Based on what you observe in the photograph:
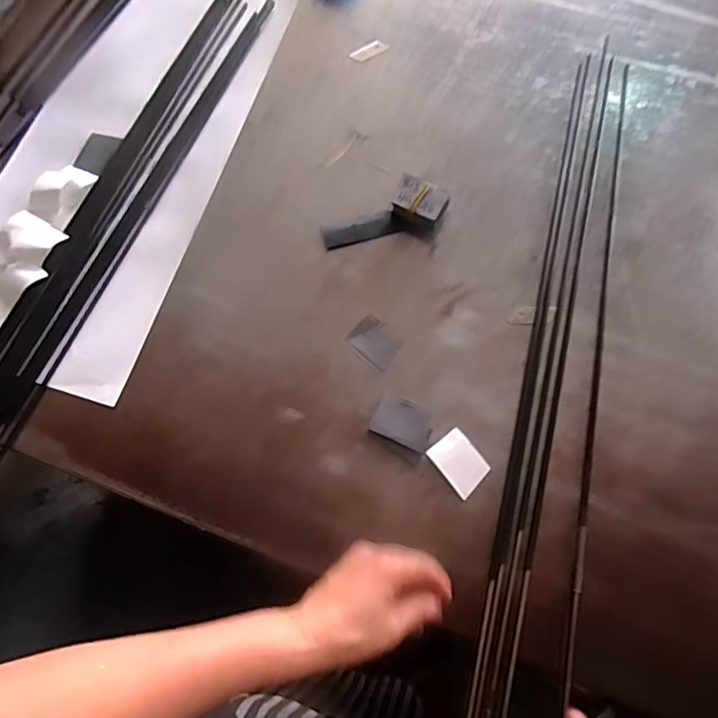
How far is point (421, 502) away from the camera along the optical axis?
513 millimetres

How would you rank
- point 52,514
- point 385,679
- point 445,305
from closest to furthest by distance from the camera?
1. point 445,305
2. point 385,679
3. point 52,514

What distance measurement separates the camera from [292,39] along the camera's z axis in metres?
0.678

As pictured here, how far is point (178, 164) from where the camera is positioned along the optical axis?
0.631 meters

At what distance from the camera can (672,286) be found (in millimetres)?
571

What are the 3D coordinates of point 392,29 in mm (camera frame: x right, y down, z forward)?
(42, -411, 685)

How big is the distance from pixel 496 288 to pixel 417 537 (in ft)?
0.865

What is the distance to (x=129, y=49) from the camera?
67.4cm

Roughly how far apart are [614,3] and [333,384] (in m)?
0.601

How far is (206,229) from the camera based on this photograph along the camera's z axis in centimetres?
60.7

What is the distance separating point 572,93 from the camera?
0.644 m

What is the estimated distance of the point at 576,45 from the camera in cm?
66.8

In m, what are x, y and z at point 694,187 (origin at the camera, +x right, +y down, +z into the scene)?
(0.373, -0.191, 0.612)

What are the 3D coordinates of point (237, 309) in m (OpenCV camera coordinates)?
(-0.127, -0.052, 0.577)

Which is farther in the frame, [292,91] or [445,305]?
[292,91]

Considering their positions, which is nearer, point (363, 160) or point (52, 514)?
point (363, 160)

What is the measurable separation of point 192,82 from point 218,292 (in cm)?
27.7

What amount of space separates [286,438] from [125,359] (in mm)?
187

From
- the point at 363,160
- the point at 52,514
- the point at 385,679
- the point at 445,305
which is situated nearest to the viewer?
the point at 445,305

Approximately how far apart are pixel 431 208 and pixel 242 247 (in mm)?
208

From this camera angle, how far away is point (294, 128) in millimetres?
640

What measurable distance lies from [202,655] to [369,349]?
309mm

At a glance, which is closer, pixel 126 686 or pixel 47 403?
pixel 126 686
